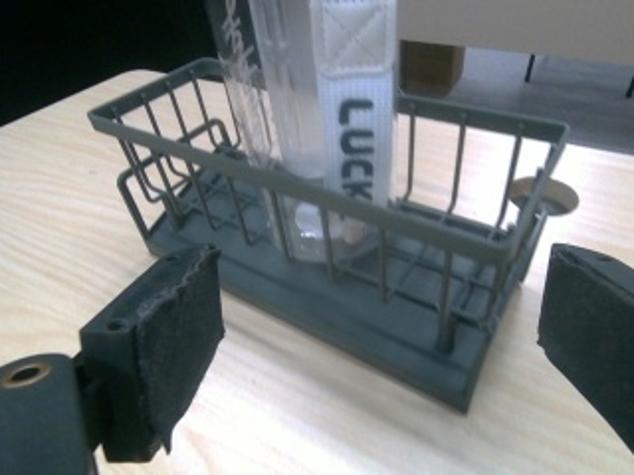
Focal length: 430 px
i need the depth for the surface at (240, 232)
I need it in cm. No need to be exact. 28 centimeters.
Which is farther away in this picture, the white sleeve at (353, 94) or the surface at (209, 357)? The white sleeve at (353, 94), it's more distant.
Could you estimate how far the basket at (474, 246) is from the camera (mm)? Roughly 136 millimeters from the viewpoint.
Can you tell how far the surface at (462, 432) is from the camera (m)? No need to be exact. I'd estimate 0.19 meters.
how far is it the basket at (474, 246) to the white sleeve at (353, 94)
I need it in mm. Looks like 64 millimeters.
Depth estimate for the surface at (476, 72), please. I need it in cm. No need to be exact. Roughly 204 centimeters.
